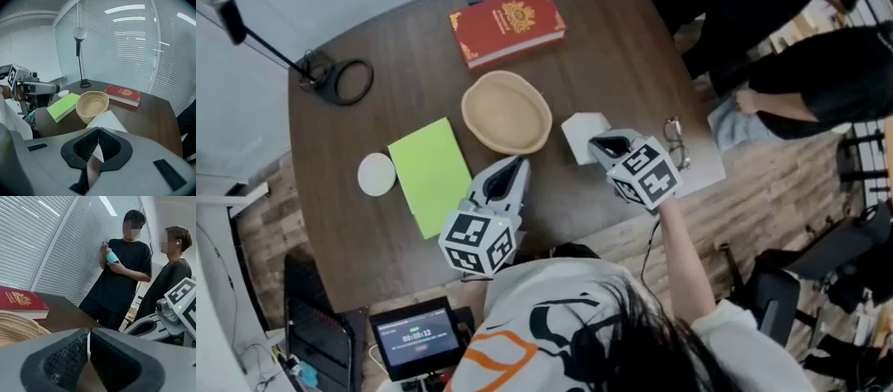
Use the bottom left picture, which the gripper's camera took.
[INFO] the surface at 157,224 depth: 2.44 metres
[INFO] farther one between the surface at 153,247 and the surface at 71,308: The surface at 153,247
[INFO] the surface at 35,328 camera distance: 0.26 metres
